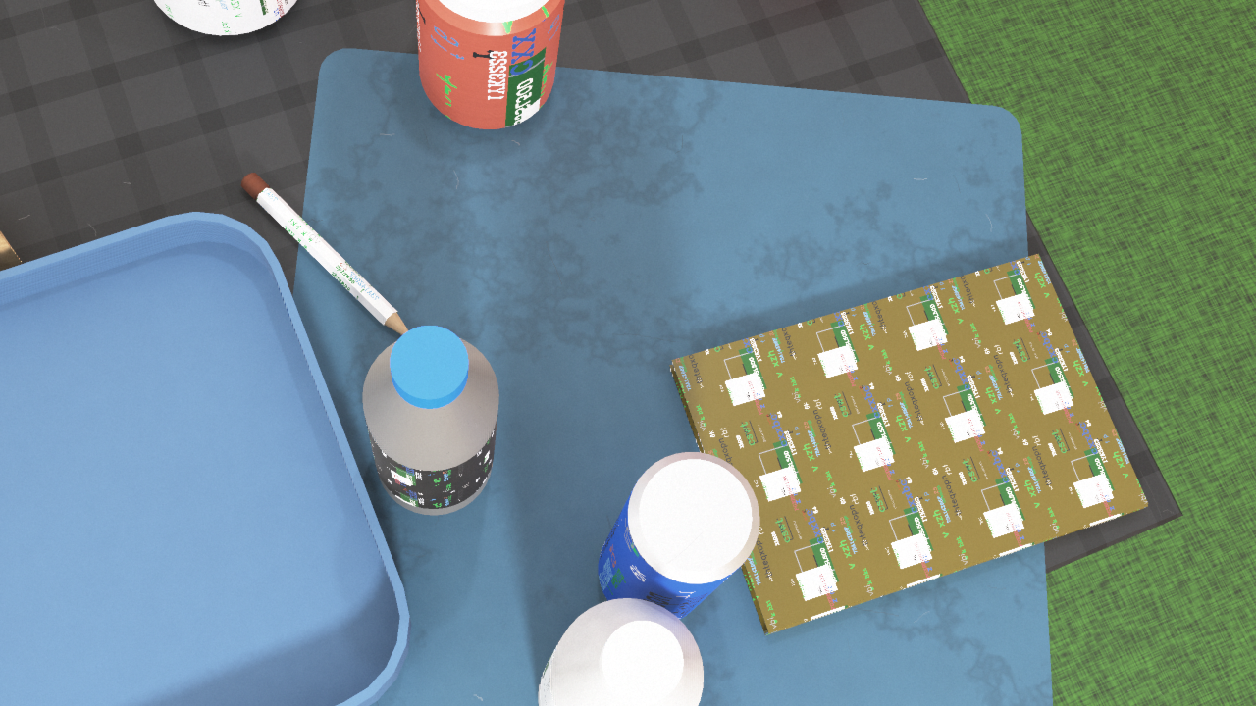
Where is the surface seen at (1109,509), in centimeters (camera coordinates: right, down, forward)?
(24.0, 7.8, 72.1)

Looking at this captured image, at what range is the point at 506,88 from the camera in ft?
2.34

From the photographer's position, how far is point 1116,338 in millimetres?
1580

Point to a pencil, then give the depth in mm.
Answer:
[323,252], 717 mm

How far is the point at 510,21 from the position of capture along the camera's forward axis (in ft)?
2.17

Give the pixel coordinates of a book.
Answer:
(909,438)

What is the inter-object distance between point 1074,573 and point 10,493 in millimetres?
1124

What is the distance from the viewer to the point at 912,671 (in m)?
0.69

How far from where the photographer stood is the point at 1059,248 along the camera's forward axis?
160.7 cm

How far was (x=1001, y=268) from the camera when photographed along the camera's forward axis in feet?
2.48

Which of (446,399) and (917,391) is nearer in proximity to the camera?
(446,399)

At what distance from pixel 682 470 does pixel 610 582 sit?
0.10 m

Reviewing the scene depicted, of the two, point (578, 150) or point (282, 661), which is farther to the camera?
point (578, 150)

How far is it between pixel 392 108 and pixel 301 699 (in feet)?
1.00

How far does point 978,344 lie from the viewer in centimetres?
74.1

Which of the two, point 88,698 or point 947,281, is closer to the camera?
point 88,698

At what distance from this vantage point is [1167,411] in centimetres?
156.0

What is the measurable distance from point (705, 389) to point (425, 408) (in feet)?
0.64

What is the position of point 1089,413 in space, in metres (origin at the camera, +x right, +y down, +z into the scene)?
(0.235, 0.031, 0.736)
